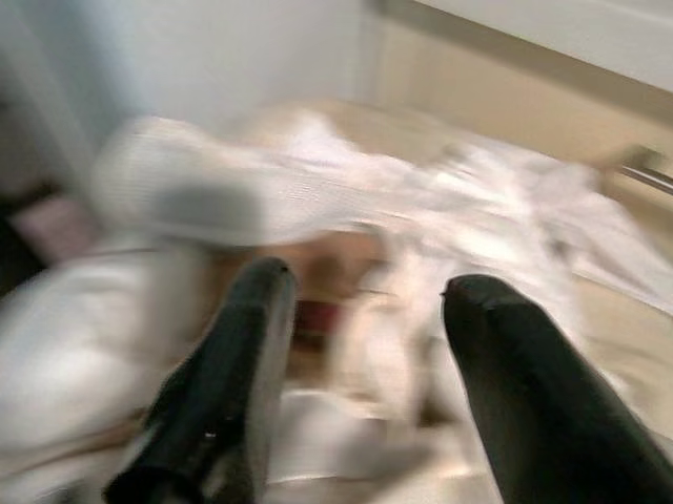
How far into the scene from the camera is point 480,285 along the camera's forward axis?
3.62 inches

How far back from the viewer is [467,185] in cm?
29.1

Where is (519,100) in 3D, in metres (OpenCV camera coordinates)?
(0.149, -0.120, 0.338)

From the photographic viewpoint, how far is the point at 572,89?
12.16 inches

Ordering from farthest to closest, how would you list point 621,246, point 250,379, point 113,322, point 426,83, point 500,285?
point 426,83, point 621,246, point 113,322, point 500,285, point 250,379

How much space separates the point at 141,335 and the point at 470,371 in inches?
5.24

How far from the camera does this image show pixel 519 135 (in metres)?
0.356

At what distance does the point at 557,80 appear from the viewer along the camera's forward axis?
312 millimetres

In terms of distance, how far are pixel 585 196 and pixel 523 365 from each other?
28.3cm

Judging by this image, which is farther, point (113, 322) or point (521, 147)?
point (521, 147)

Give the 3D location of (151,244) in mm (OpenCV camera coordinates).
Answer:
(-93, -2, 213)

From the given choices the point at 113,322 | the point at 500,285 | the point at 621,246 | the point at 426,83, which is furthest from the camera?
the point at 426,83

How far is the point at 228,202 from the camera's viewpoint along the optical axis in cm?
22.3

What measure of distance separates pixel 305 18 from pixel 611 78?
0.729 ft

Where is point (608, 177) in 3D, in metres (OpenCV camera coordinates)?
(0.210, -0.054, 0.321)

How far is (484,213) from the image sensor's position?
0.934 feet

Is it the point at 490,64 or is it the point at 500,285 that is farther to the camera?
the point at 490,64

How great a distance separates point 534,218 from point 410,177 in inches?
3.50

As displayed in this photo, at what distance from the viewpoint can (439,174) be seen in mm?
292

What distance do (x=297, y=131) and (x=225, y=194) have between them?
9.1 centimetres

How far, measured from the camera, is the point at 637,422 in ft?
0.197

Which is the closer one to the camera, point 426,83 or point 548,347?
point 548,347

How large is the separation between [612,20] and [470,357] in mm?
291
